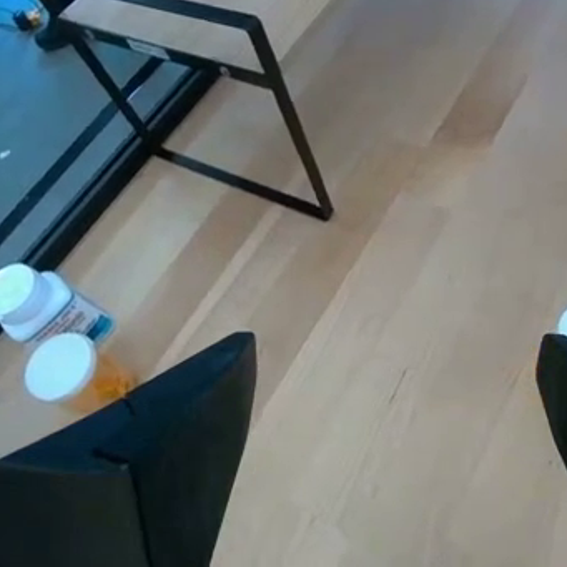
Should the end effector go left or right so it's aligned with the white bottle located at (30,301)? left
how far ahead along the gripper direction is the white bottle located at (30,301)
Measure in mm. approx. 232 millimetres
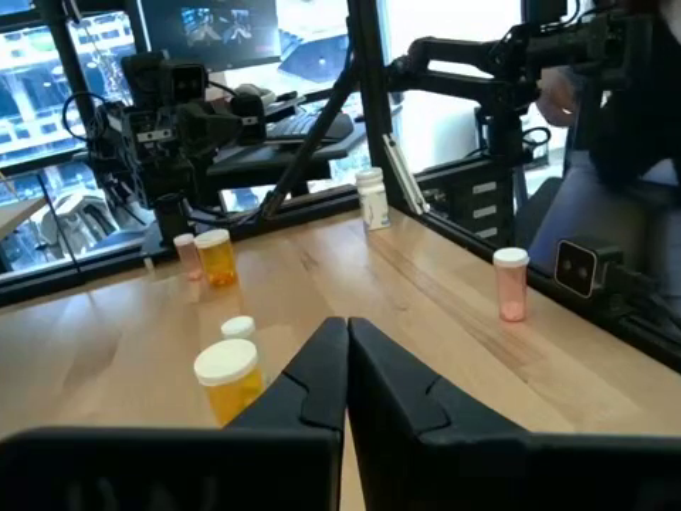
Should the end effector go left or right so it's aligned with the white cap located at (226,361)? left
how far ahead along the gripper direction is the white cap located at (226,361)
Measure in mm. approx. 182 millimetres
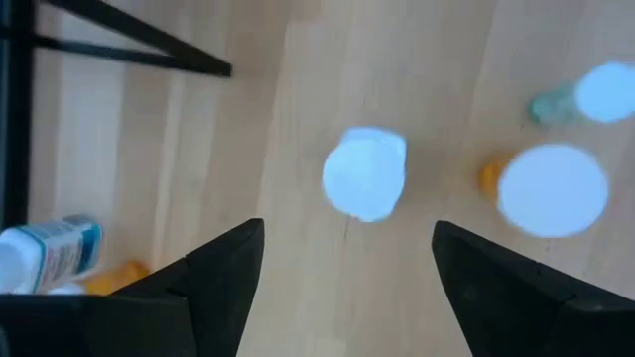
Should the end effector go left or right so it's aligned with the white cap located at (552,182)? right
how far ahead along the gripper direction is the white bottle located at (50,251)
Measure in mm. approx. 120 millimetres
